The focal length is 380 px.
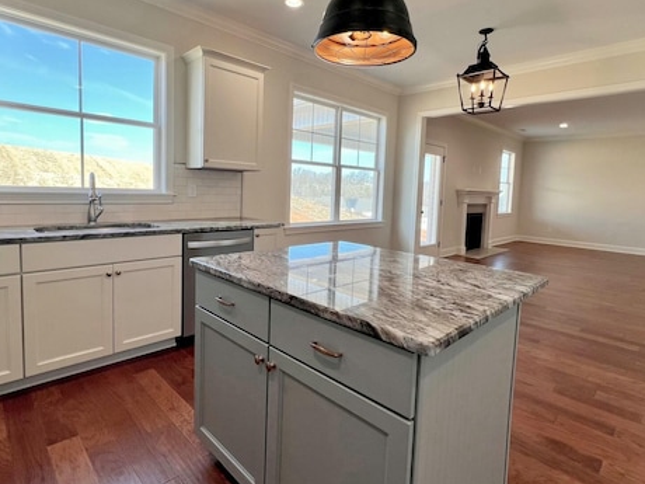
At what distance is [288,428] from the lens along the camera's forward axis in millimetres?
1273

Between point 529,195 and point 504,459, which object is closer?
point 504,459

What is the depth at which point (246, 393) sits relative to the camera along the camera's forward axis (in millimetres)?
1444

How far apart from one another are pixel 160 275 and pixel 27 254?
790mm

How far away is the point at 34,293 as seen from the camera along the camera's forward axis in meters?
2.13

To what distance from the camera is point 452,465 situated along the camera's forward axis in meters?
1.11

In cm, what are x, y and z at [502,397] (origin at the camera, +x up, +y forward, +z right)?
(-54, 136, 63)

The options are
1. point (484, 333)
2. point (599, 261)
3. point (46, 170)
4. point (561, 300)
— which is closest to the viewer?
point (484, 333)

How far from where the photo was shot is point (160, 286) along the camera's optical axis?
2680 millimetres

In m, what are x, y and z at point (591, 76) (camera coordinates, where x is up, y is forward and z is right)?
(1.74, 3.92, 2.80)

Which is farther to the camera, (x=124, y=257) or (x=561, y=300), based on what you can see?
(x=561, y=300)

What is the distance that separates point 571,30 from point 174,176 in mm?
3824

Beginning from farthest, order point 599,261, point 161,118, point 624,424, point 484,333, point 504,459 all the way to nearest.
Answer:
point 599,261, point 161,118, point 624,424, point 504,459, point 484,333

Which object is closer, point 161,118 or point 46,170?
point 46,170

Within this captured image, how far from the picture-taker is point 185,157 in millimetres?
3267

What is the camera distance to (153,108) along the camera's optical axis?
3.10m

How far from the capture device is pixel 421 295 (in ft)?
4.12

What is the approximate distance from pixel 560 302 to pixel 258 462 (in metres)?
4.38

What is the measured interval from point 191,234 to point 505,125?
7.58 meters

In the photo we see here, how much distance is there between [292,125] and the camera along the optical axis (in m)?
4.14

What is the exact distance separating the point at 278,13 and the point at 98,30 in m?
1.46

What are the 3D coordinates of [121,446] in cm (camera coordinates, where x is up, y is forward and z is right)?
(-98, 182, -97)

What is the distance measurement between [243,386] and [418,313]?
78 centimetres
